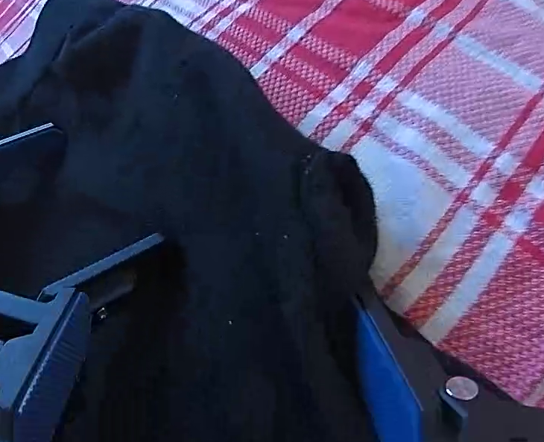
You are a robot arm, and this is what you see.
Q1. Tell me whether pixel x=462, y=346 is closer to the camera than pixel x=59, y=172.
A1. Yes

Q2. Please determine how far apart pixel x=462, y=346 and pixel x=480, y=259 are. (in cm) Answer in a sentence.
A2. The distance from pixel x=462, y=346 to pixel x=480, y=259 is 2.6 cm.

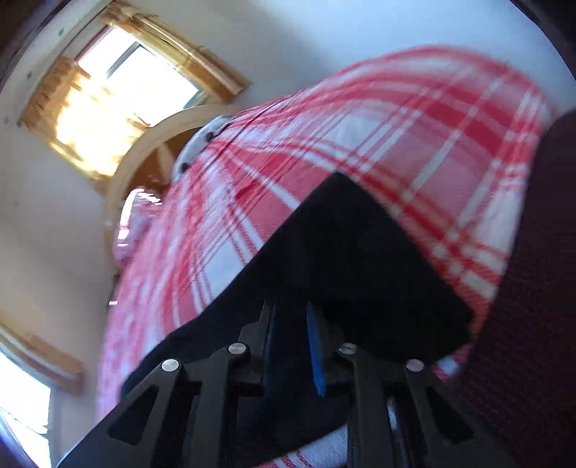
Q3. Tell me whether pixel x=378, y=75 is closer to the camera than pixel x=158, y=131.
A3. Yes

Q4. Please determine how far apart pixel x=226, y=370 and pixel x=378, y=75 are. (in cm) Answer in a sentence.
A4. The distance from pixel x=226, y=370 to pixel x=378, y=75 is 32.1 cm.

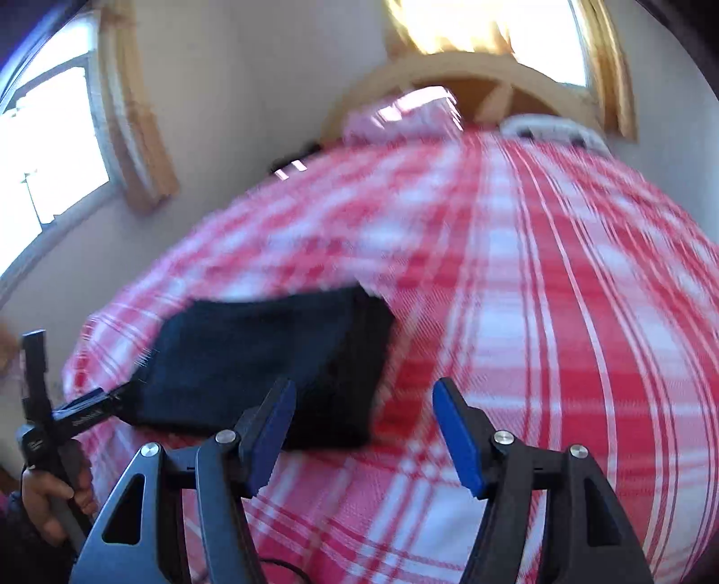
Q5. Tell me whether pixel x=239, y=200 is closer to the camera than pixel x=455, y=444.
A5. No

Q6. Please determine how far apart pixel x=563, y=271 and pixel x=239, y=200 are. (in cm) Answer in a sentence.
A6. The distance from pixel x=563, y=271 to pixel x=239, y=200 is 90.3 cm.

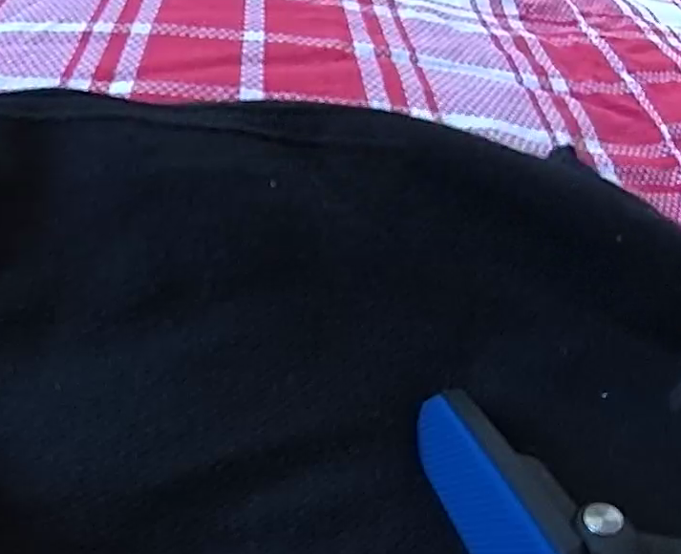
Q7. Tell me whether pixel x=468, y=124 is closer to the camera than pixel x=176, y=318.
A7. No

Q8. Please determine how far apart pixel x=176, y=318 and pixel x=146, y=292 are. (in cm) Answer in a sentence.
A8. The distance from pixel x=176, y=318 to pixel x=146, y=292 is 0.8 cm.

